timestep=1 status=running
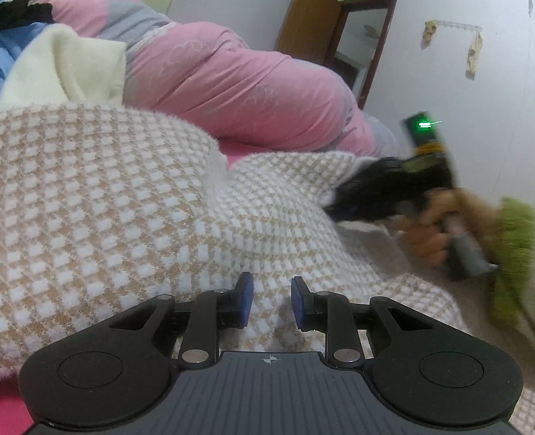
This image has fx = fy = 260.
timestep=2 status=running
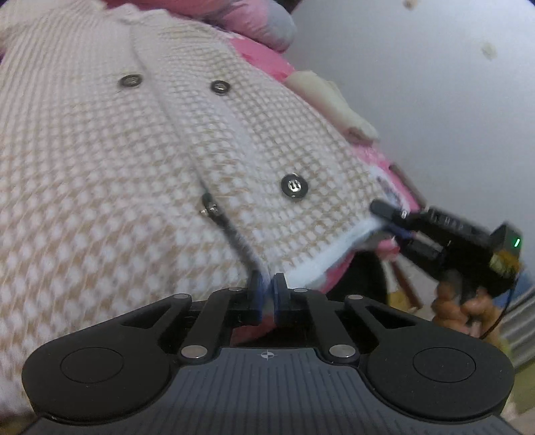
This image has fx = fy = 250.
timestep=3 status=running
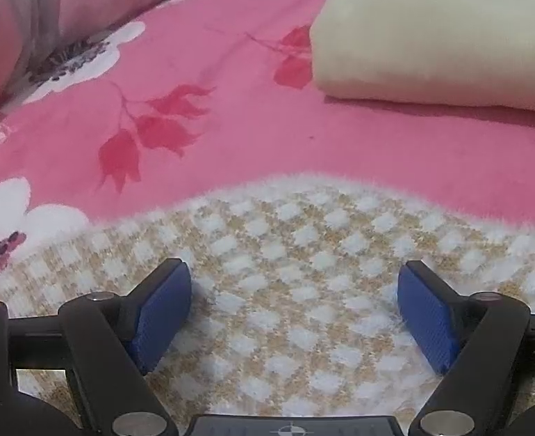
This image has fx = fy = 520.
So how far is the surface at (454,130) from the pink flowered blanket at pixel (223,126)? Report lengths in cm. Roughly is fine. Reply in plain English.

~17 cm

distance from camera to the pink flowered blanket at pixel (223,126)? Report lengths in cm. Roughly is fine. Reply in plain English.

It's about 39 cm away.

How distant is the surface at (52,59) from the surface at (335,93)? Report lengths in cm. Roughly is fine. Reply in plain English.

Close to 46 cm.

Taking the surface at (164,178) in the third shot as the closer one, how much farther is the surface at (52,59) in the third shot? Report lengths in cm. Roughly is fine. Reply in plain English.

It's 28 cm deeper.

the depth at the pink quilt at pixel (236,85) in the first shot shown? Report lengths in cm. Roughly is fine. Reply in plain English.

About 40 cm.

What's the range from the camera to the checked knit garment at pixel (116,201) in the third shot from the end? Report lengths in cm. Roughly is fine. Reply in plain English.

Roughly 12 cm from the viewpoint.

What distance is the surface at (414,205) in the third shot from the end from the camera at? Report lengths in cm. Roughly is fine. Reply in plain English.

Maybe 24 cm.

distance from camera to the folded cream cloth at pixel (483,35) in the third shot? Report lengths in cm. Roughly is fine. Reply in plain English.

It's 27 cm away.

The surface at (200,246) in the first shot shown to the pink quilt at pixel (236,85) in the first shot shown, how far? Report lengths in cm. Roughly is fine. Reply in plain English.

Best guess: 36 cm.

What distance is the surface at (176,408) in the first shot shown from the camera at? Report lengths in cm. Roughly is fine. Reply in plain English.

Roughly 4 cm from the viewpoint.

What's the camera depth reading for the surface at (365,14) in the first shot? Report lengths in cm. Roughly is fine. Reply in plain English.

Its depth is about 183 cm.

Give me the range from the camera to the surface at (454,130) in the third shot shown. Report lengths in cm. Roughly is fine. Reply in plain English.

I'd say 30 cm.

